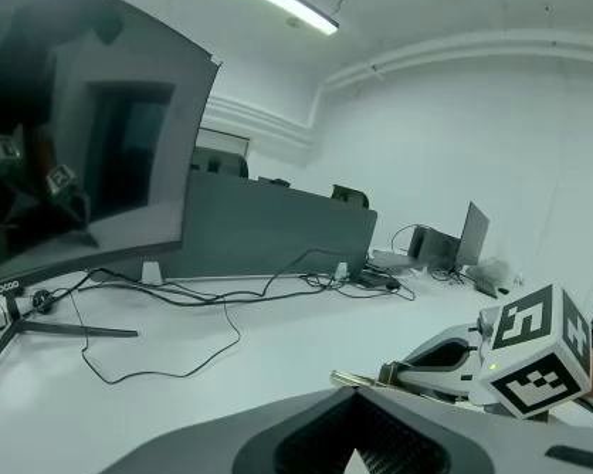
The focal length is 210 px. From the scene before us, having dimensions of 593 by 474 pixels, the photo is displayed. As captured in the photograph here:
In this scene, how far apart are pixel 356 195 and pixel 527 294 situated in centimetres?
162.4

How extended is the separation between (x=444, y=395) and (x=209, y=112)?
3778 mm

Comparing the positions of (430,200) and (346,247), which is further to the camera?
(430,200)

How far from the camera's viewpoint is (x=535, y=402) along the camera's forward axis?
0.06m

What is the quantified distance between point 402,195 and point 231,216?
2.17 metres

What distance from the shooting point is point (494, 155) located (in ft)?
4.56

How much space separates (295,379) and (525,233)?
2.01m

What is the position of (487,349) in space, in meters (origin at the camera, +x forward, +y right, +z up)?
(0.119, 0.162, -0.093)

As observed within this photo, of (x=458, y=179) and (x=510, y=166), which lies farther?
(x=458, y=179)

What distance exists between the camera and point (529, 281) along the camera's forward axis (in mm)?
1024

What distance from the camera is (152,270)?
45.8 cm

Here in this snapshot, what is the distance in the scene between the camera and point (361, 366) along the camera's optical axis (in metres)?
0.30

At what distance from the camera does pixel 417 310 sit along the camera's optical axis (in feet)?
1.82

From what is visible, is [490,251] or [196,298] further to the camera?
[490,251]

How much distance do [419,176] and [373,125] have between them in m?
1.09

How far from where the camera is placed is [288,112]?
3.32m

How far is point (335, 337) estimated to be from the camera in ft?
1.24

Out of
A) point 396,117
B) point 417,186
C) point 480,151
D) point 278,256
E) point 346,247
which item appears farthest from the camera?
point 396,117

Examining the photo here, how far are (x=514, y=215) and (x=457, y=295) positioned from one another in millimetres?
1215

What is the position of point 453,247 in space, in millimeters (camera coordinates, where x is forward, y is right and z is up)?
(1149, 1002, -34)

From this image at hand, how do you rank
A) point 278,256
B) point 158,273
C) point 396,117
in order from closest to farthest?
1. point 158,273
2. point 278,256
3. point 396,117

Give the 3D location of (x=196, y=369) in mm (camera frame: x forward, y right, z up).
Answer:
(255, -145, -171)

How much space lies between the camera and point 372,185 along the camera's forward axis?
2.59 meters
